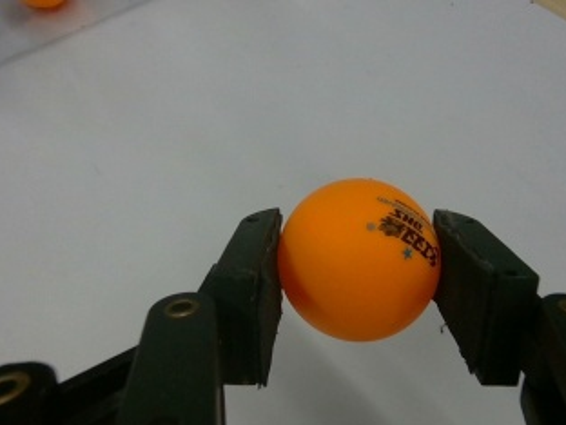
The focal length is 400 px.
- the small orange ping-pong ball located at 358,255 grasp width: 3.3cm
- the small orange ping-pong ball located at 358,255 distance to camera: 7.1cm
